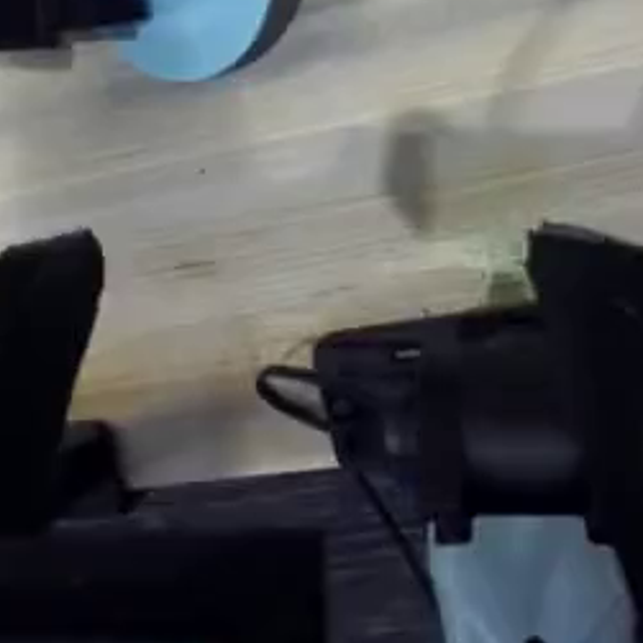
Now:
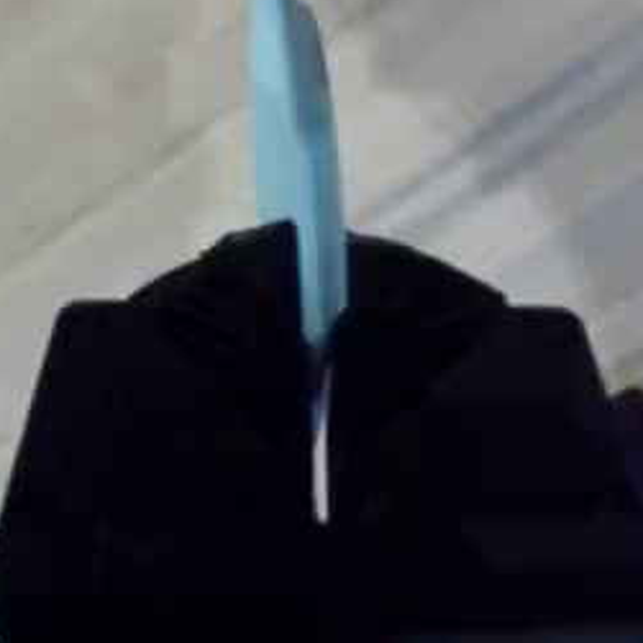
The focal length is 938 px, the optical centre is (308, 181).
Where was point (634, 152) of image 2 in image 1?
out of view
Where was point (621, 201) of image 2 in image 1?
out of view
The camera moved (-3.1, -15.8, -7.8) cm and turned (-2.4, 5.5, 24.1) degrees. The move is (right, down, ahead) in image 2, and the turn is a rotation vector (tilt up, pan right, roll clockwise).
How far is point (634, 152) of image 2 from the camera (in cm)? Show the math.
Match in image 1: out of view, so can't triangulate
Estimated depth ≈ 47.2 cm
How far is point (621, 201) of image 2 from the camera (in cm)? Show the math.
Match in image 1: out of view, so can't triangulate
Estimated depth ≈ 47.9 cm
